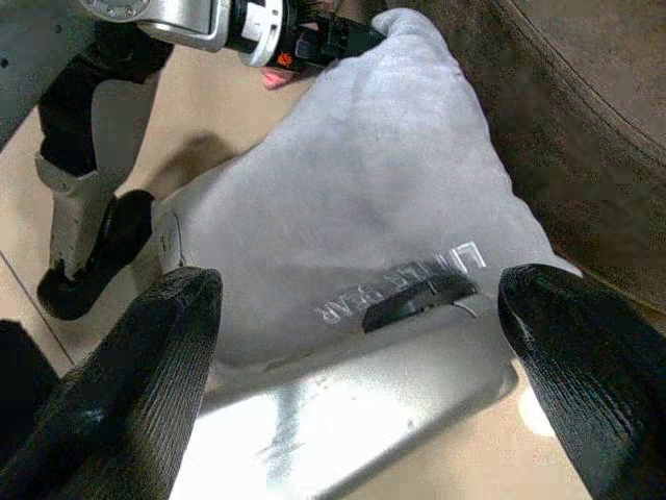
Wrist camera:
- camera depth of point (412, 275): 31.1 centimetres
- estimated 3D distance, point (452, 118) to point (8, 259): 65.4 centimetres
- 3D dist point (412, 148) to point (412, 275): 9.2 centimetres
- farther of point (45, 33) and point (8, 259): point (8, 259)
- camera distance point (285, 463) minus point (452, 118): -14.2 centimetres
